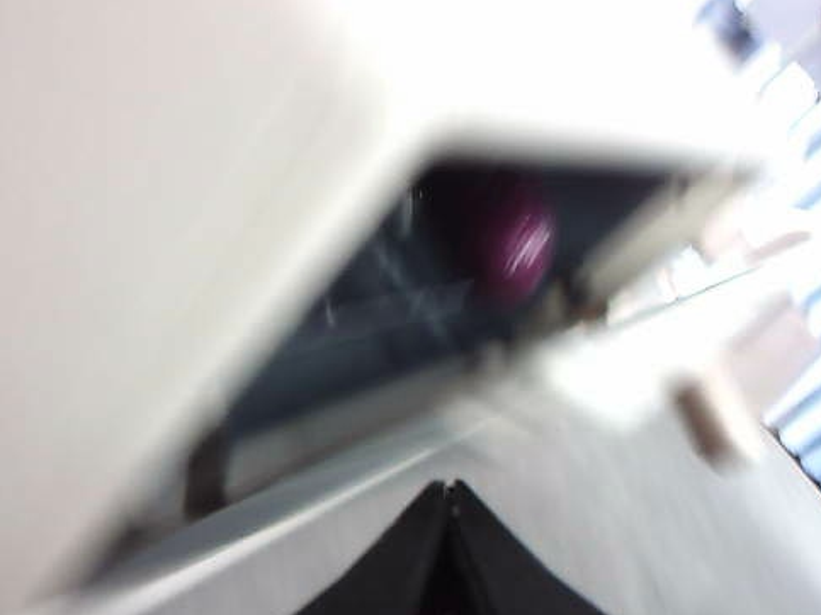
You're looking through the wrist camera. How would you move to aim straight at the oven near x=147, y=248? Translate 1.9 in left and 1.7 in up.
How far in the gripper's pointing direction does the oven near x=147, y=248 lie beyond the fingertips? Roughly 0.6 in.
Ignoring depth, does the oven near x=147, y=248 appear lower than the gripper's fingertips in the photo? No.
